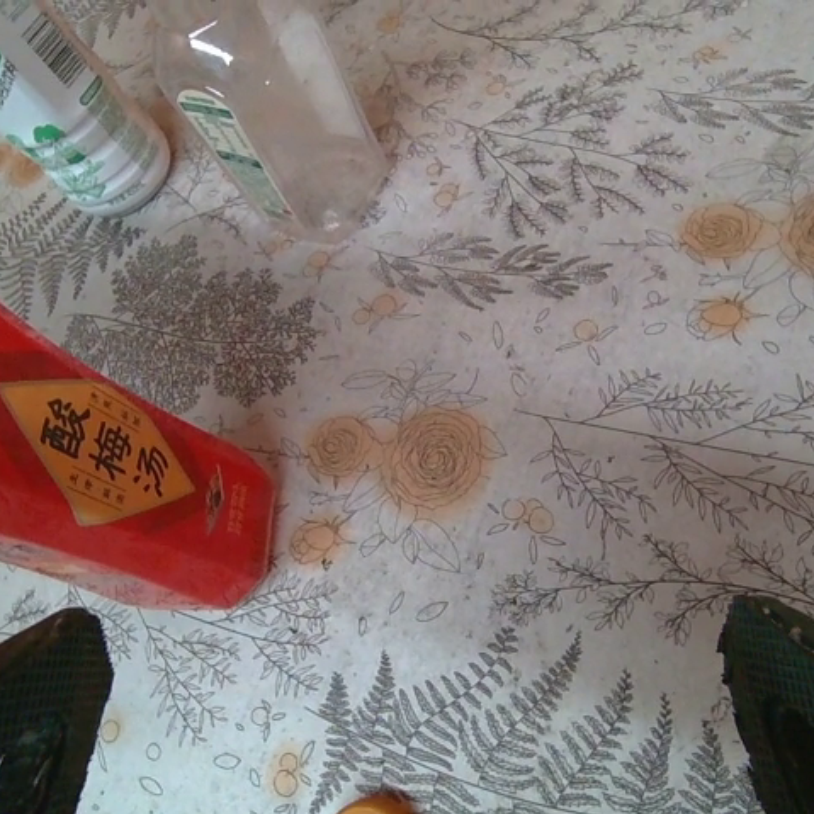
If the robot grabbed at the view's centre and missed the labelled bottle seen at (x=250, y=72), on which side of the labelled bottle seen at (x=250, y=72) did that attempt land, right or left?
Right.

Would turning the camera right swing it toward or away from the labelled bottle seen at (x=250, y=72)?
Away from.

Seen from the wrist camera, if the arm fetches the red bottle seen at (x=0, y=451) and brings it back to the gripper's starting point, is the trip back a move to the left?
No.

Reading the photo left to right like a line of English text, do you come to the red bottle seen at (x=0, y=451) before or after the photo's centre?
Before.

